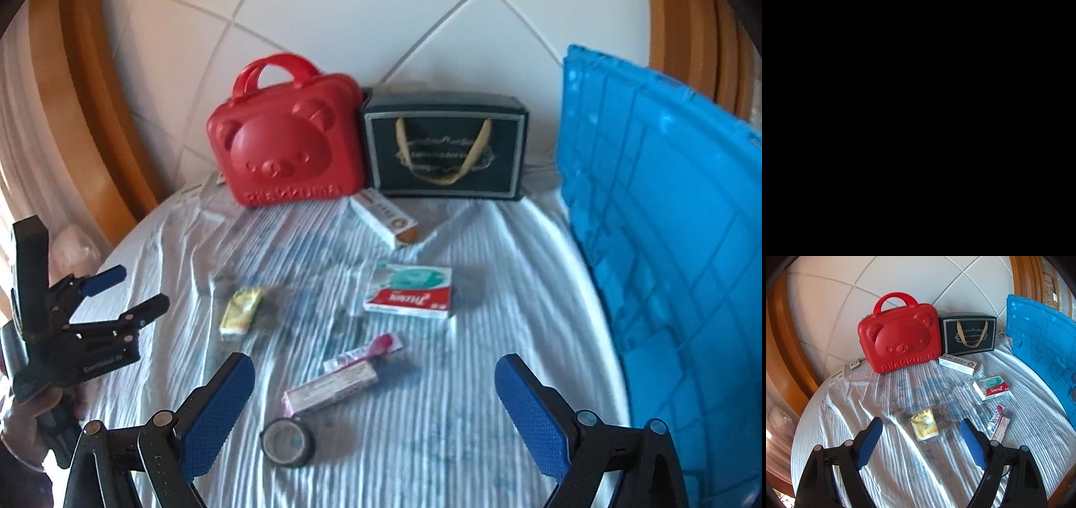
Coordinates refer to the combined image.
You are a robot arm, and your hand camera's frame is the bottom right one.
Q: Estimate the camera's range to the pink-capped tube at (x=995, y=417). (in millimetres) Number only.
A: 250
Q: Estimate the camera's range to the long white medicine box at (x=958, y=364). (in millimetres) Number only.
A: 406
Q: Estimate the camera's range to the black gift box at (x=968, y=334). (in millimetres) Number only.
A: 426
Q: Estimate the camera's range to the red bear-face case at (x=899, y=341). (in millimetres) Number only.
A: 365
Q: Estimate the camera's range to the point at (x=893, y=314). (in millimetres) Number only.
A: 325
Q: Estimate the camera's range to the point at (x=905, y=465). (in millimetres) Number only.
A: 215
